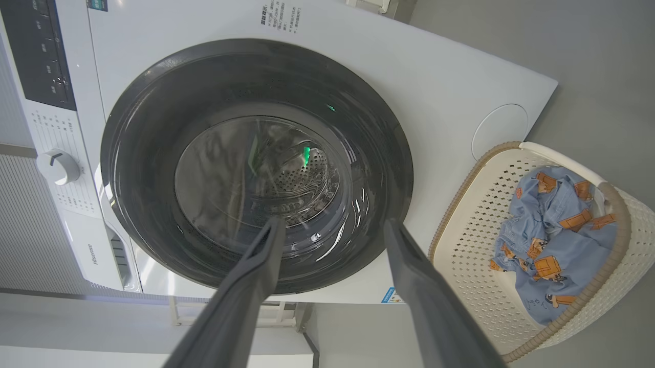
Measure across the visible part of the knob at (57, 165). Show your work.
Real size ≈ 5.3 cm
Edges: (52, 149), (63, 184)
Size in the image = √((63 − 52)² + (184 − 149)²) = 37 px
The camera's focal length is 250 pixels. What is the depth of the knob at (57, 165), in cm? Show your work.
Distance = focal length × real size / size in the image = 250 × 5.3 / 37 = 35.8 cm
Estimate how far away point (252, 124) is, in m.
0.382
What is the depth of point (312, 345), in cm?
150.9
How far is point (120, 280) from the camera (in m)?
0.481
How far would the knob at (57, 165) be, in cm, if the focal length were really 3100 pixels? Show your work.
Distance = focal length × real size / size in the image = 3100 × 5.3 / 37 = 444.1 cm
